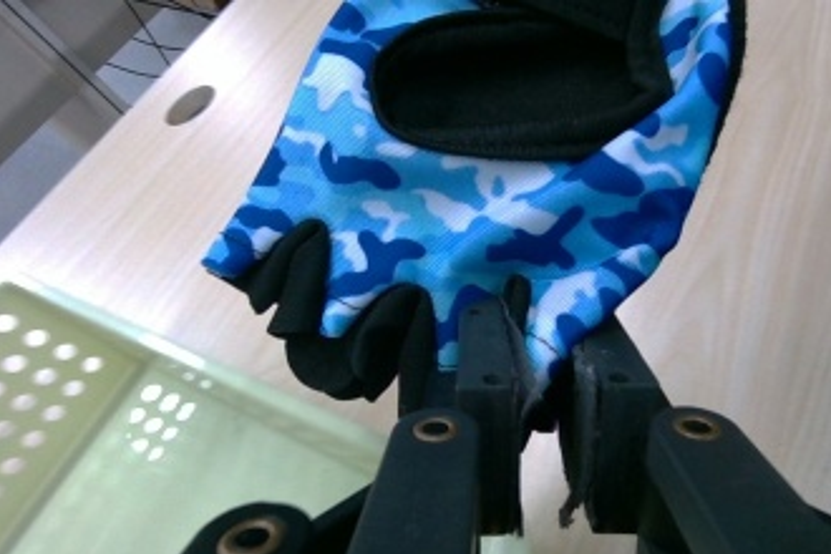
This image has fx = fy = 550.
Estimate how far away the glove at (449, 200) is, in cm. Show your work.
True size ≈ 7.6 cm
Endpoints: (245, 200), (691, 200)
Size in the image = 691 - 245 = 446 px
Distance = focal length * true size / size in the image = 550 * 7.6 / 446 = 9.4 cm
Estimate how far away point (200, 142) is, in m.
0.43
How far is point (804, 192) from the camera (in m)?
0.24
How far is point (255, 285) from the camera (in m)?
0.10
